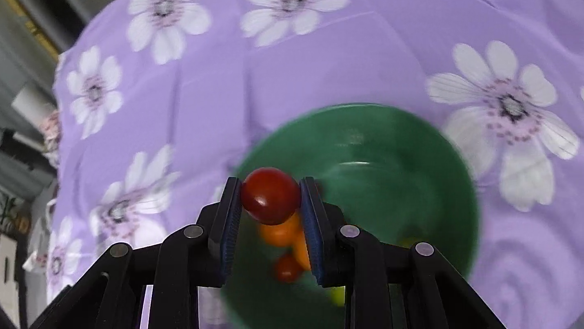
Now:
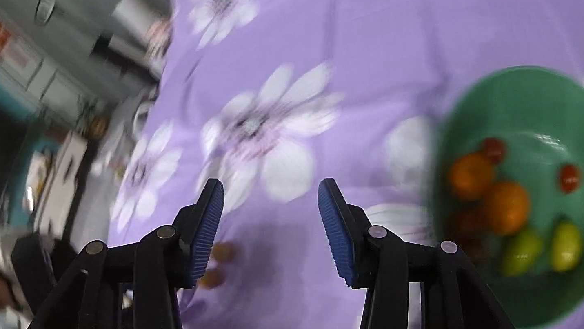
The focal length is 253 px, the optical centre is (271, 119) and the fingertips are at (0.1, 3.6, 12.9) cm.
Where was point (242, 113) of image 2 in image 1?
[114, 200]
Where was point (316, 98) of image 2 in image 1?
[161, 179]
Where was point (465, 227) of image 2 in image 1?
[284, 272]
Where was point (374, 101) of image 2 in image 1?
[197, 174]
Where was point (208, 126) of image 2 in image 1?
[91, 215]
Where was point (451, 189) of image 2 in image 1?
[260, 240]
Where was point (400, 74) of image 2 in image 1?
[223, 140]
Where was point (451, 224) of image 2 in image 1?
[270, 270]
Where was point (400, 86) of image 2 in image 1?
[221, 153]
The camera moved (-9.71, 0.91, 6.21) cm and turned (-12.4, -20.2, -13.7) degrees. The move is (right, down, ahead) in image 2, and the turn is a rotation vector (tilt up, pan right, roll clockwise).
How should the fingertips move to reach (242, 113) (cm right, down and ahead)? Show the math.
In image 1: (114, 200)
Lens distortion: too large to triangulate
Estimated depth ≈ 36.8 cm
Right of the camera = (x - centre x) · depth / focal length = (242 - 271) · 36.8 / 253 = -4.2 cm
Down from the camera = (y - centre y) · depth / focal length = (113 - 119) · 36.8 / 253 = -0.9 cm
From the fingertips = (right, down, depth) - fingertips = (-4.2, -0.9, 36.8) - (0.1, 3.6, 12.9) = (-4.3, -4.5, 23.9) cm
Would the fingertips close on that exact spot? no
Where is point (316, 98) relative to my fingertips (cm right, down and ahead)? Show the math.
In image 1: (161, 179)
Lens distortion: too large to triangulate
Estimated depth ≈ 31.9 cm
Right of the camera = (x - centre x) · depth / focal length = (316 - 271) · 31.9 / 253 = 5.7 cm
Down from the camera = (y - centre y) · depth / focal length = (98 - 119) · 31.9 / 253 = -2.6 cm
From the fingertips = (right, down, depth) - fingertips = (5.7, -2.6, 31.9) - (0.1, 3.6, 12.9) = (5.6, -6.2, 19.0) cm
Would the fingertips close on that exact spot? no
